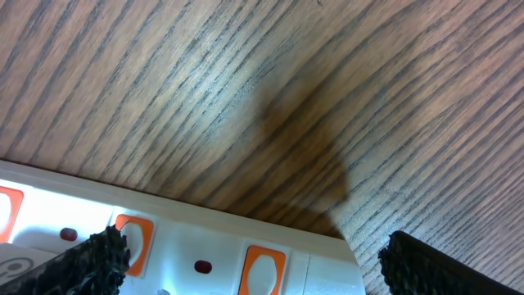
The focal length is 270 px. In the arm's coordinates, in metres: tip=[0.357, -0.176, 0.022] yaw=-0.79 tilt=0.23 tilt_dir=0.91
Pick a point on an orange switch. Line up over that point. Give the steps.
Orange switch: pixel (263, 274)
Going straight down, the gripper lands at: (260, 224)
Offset right in the image ≈ 0.001 m
Offset up in the image ≈ -0.016 m
Image right, in the arm's axes = (cos(yaw), sin(yaw)) = (cos(-0.79), sin(-0.79)) = (0.704, -0.710)
Image up, in the arm's axes = (-sin(yaw), cos(yaw)) = (0.710, 0.704)
Move = offset right · image right + offset up · image up = 0.001 · (0.704, -0.710) + (-0.016) · (0.710, 0.704) = (-0.011, -0.012) m
New position = tip + move = (0.357, -0.176) + (-0.011, -0.012) = (0.346, -0.188) m
Length of the move = √((-0.011)² + (-0.012)²) = 0.016 m
Lined up before the move (within 0.02 m)? 0.016 < 0.02, so yes
